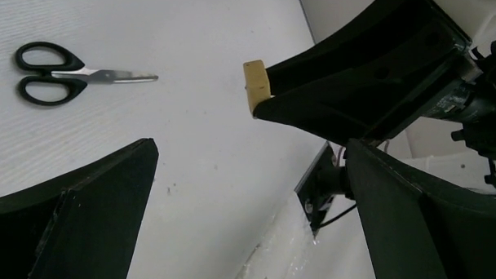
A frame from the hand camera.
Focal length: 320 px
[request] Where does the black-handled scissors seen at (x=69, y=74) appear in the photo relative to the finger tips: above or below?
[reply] Above.
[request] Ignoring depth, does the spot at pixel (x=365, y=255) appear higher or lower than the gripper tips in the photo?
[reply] Lower.
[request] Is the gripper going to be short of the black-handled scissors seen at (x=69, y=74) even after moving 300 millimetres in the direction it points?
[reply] No.
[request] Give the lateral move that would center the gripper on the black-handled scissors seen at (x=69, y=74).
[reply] 7.7 inches to the left.
